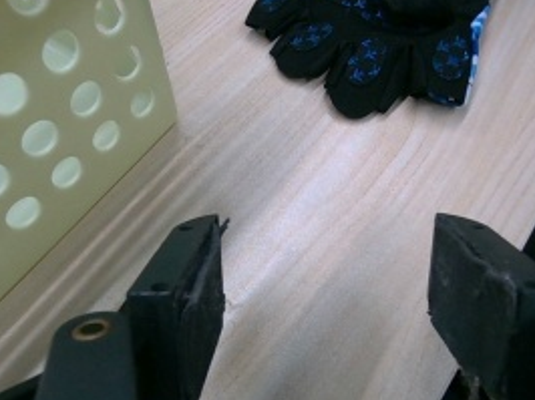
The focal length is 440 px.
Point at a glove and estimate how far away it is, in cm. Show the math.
Position in the image: (393, 55)
Opposite edges: (264, 33), (474, 62)
Size in pixels = √((474 − 264)² + (62 − 33)²) = 212 px
Real size ≈ 7.8 cm
Depth = focal length × real size / size in pixels = 440 × 7.8 / 212 = 16.2 cm
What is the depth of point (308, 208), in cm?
13.9
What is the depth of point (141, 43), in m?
0.114
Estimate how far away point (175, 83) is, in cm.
16.2
